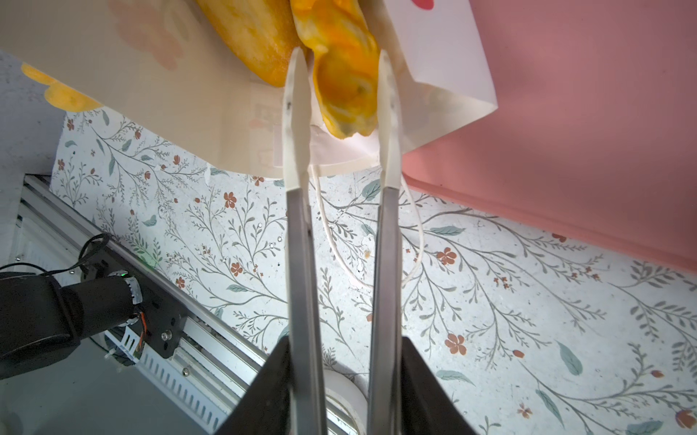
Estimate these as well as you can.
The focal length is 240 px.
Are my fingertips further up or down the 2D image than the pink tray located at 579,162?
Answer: Down.
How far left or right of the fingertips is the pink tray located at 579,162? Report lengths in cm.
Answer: 18.1 cm to the right.
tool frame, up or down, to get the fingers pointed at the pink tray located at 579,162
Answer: Up.
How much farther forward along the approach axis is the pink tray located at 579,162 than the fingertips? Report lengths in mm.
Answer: 119 mm.
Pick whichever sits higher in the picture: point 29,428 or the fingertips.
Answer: The fingertips.
